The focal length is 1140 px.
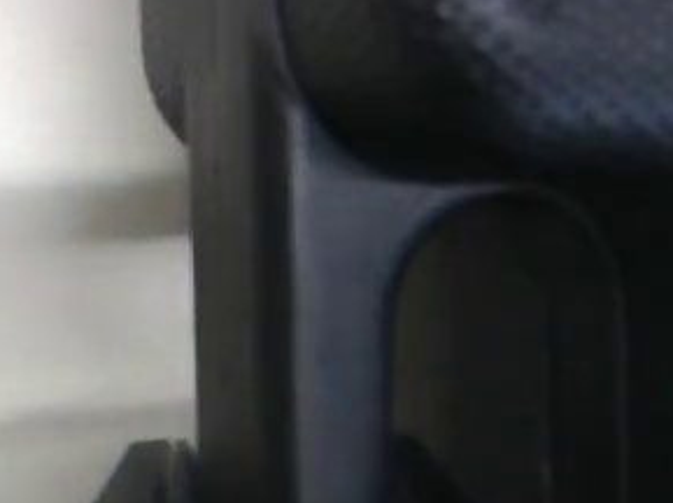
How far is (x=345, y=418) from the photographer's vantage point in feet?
0.302

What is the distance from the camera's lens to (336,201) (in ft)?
0.298

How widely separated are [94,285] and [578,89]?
0.098 meters

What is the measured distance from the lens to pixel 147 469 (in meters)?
0.107

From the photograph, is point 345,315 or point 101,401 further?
point 101,401

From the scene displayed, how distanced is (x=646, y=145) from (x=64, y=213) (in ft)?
0.321

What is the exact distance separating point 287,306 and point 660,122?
0.031 m

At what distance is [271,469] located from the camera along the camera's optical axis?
0.301 feet

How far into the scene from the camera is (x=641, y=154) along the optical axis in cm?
8.8

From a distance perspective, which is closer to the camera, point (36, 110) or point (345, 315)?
point (345, 315)

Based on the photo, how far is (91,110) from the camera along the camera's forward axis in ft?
0.540

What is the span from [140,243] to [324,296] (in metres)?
0.081

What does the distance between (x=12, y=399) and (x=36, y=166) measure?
0.033 metres

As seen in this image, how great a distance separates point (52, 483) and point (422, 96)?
10.3cm

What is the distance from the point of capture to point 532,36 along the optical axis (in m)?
0.081

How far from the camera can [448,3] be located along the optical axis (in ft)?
0.260

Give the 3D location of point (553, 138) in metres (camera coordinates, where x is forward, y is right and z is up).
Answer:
(0.085, 0.016, 0.008)

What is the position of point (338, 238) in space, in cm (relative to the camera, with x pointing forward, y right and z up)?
(9.1, 0.0, 0.1)

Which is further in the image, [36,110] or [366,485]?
[36,110]

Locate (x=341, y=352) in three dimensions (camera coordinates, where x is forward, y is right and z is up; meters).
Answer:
(0.092, 0.000, -0.008)

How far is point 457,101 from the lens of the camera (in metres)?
0.082
